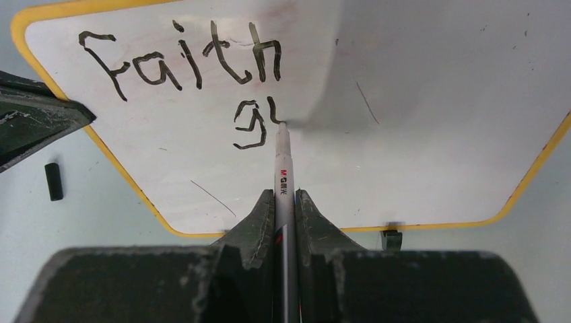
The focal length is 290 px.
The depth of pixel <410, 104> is 6 inches.
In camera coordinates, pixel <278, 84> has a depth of 6 inches.
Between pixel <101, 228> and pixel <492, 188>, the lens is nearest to pixel <492, 188>.
